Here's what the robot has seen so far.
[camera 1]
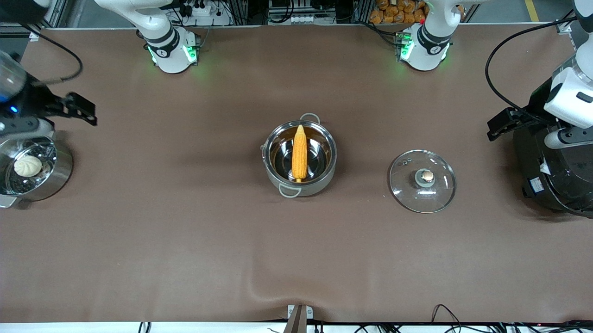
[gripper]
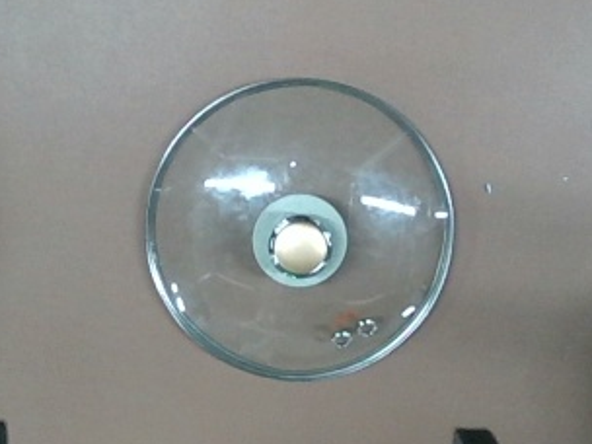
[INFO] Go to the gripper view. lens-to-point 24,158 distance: 58.8 cm
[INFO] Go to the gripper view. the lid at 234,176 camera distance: 59.0 cm
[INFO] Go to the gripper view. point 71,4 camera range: 56.8 cm
